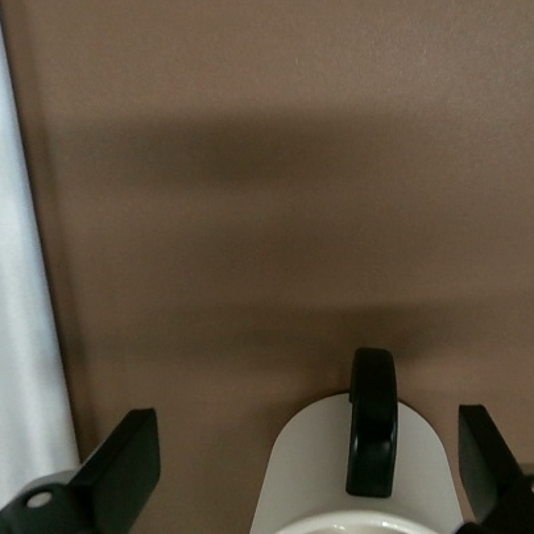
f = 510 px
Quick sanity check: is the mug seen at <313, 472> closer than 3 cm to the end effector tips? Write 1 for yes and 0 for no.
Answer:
0
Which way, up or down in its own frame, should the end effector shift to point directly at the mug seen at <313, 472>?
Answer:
down
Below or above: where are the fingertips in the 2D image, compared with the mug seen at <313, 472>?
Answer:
above
